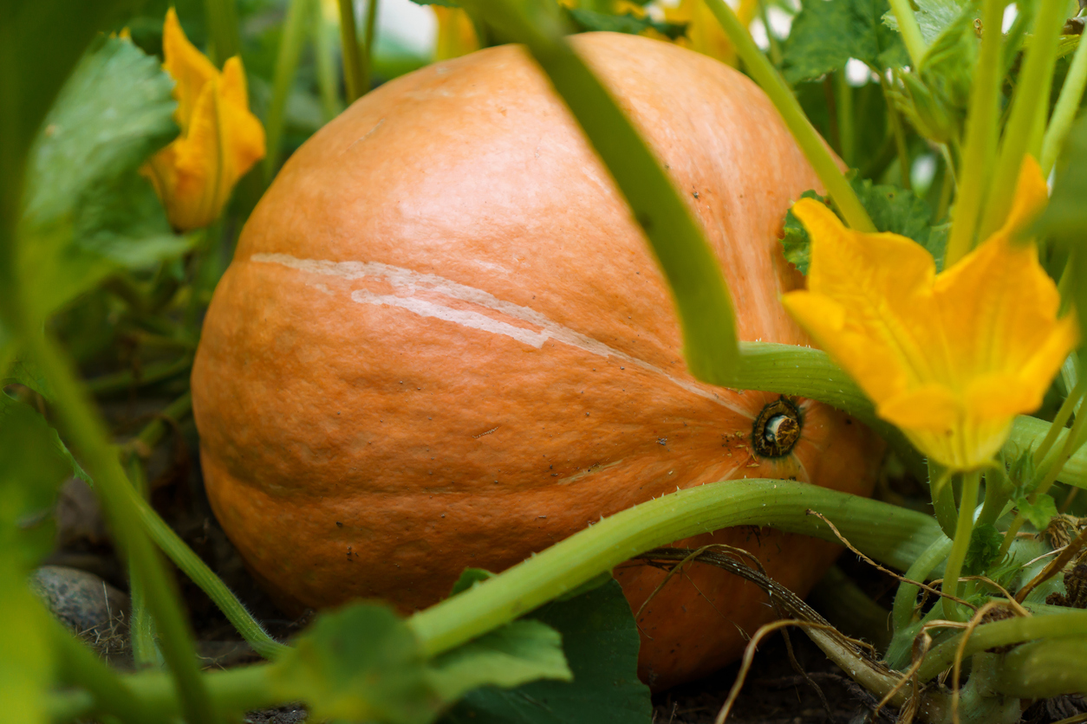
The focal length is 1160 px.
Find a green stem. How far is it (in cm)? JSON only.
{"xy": [664, 527], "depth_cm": 49.5}
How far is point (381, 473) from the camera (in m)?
0.560
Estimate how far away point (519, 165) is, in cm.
57.4
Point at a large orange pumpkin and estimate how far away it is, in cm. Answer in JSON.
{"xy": [502, 342], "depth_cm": 55.7}
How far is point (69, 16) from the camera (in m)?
0.349
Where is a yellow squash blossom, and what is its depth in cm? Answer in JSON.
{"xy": [940, 326], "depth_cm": 40.8}
